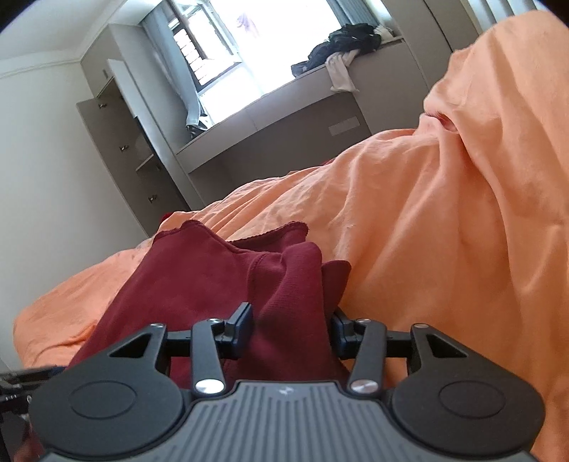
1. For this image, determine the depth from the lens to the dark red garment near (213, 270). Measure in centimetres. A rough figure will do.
About 18 centimetres
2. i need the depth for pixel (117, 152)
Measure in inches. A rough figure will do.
About 75 inches
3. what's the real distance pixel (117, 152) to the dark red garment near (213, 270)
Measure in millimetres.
About 2435 millimetres
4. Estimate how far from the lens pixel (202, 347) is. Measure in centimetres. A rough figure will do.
About 7 centimetres
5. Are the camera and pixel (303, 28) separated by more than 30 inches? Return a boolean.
True
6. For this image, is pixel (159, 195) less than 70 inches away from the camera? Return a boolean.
False
